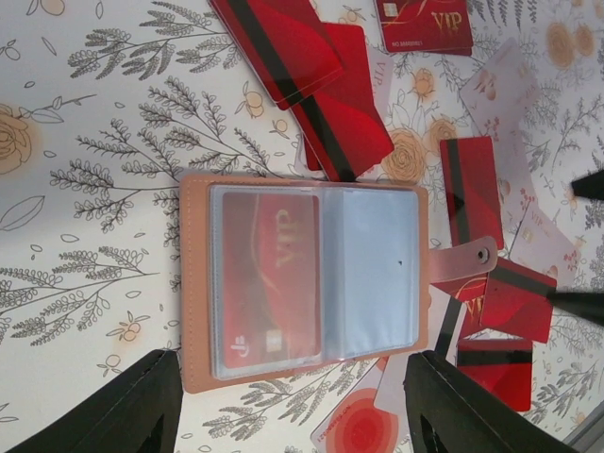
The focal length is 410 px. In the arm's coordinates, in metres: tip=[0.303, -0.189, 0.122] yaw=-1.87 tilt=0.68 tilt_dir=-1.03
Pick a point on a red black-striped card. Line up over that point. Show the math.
Red black-striped card: pixel (495, 360)
Where the gripper would land: (185, 310)
Gap right in the picture ≈ 0.230 m
Gap up in the picture ≈ -0.057 m
Picture right, in the arm's axes = (cos(yaw), sin(yaw)) = (cos(-1.87), sin(-1.87)) = (-0.295, -0.956)
Picture up, in the arm's axes = (-sin(yaw), cos(yaw)) = (0.956, -0.295)
Move = gap right × picture right + gap up × picture up = 0.230 × (-0.295, -0.956) + (-0.057) × (0.956, -0.295) = (-0.122, -0.203) m
New position = tip + move = (0.303, -0.189) + (-0.122, -0.203) = (0.181, -0.392) m
Distance to move = √((-0.122)² + (-0.203)²) = 0.237 m
Lined up before moving (within 0.02 m)? 0.237 ≥ 0.02, so no
